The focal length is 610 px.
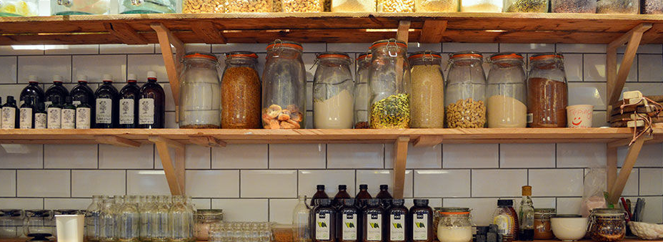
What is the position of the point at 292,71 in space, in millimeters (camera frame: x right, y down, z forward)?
(-134, -170, 2099)

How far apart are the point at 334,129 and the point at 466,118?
45cm

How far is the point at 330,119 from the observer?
2055mm

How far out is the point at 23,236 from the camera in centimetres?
220

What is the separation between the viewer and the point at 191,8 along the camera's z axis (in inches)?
80.7

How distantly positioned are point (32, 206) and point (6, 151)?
239 mm

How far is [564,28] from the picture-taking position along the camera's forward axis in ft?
6.93

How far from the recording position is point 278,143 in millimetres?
2294

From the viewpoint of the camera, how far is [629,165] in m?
2.12

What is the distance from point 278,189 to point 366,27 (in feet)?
2.27

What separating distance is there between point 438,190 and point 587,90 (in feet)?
2.22

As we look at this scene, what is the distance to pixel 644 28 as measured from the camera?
6.66 feet

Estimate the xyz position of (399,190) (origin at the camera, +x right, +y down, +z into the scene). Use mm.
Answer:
(243, 246, 2183)

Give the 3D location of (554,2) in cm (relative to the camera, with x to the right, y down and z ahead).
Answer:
(75, -40, 206)

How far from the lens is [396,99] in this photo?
6.52 feet

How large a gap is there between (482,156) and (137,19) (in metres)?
1.33

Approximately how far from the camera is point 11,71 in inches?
93.4

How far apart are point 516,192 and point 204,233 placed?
1.16 meters
